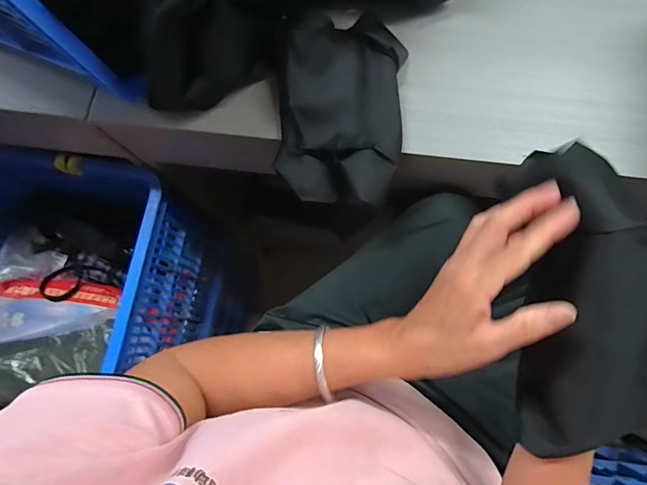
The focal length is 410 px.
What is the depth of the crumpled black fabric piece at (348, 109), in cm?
48.7
